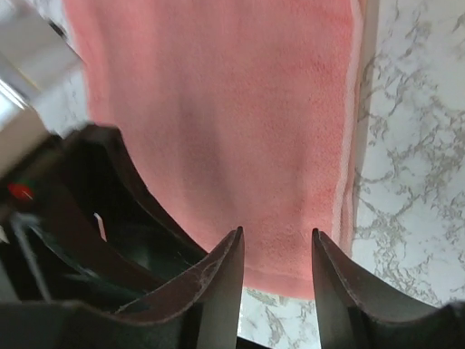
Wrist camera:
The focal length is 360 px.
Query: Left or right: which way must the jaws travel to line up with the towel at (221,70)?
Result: left
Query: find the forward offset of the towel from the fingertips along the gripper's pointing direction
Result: roughly 14.0 centimetres
